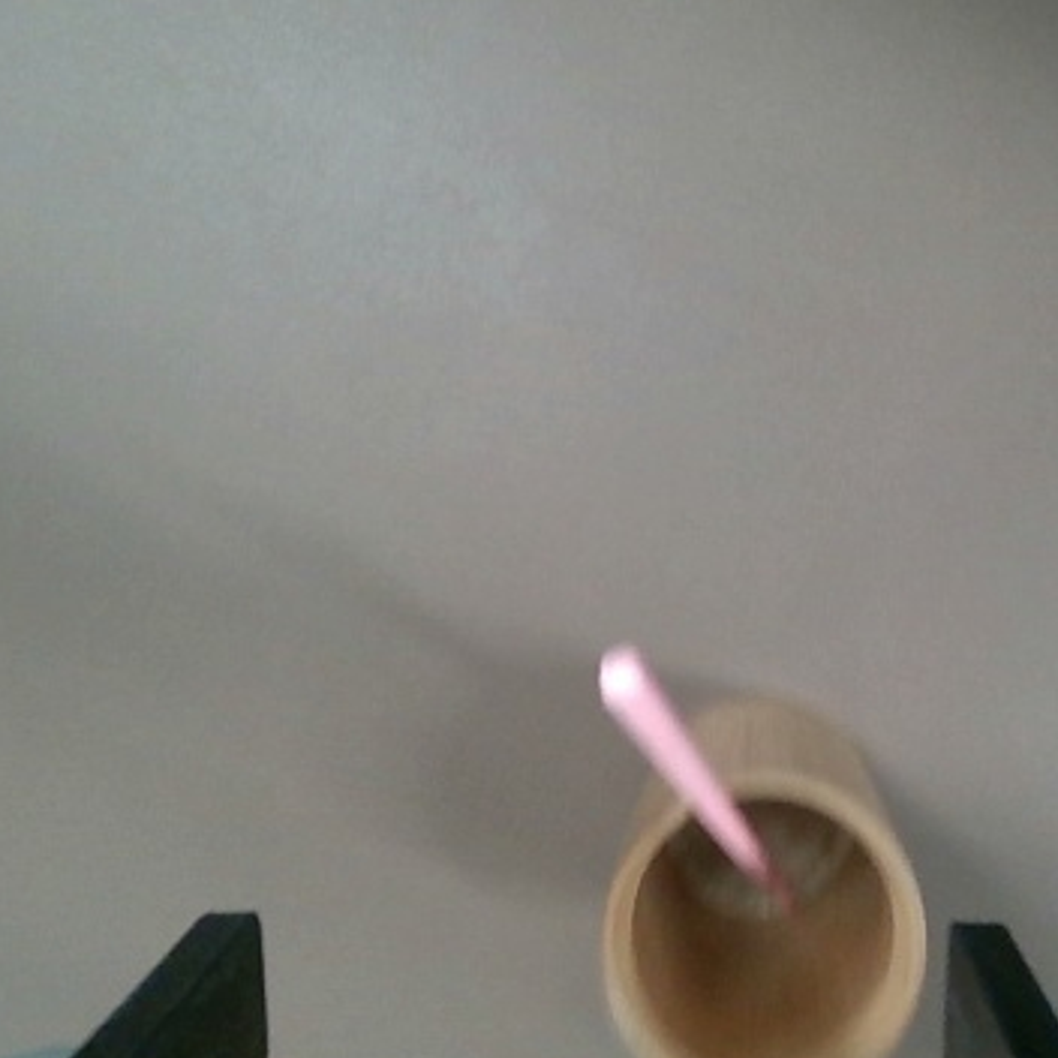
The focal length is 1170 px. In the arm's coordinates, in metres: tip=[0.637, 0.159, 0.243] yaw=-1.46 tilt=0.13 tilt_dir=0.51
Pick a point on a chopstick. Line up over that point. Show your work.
Chopstick: pixel (689, 764)
Where the gripper would land: (692, 696)
Offset right in the image ≈ 0.007 m
Offset up in the image ≈ 0.005 m (measured in the arm's xy plane; from this camera angle, the point appears below the landing spot)
Image right, in the arm's axes = (cos(yaw), sin(yaw)) = (cos(-1.46), sin(-1.46)) = (0.111, -0.994)
Image up, in the arm's axes = (-sin(yaw), cos(yaw)) = (0.994, 0.111)
Move = offset right × image right + offset up × image up = 0.007 × (0.111, -0.994) + 0.005 × (0.994, 0.111) = (0.006, -0.006) m
New position = tip + move = (0.637, 0.159) + (0.006, -0.006) = (0.643, 0.153) m
Distance to move = √(0.006² + (-0.006)²) = 0.008 m
Lined up already (within 0.02 m)? 0.008 < 0.02, so yes
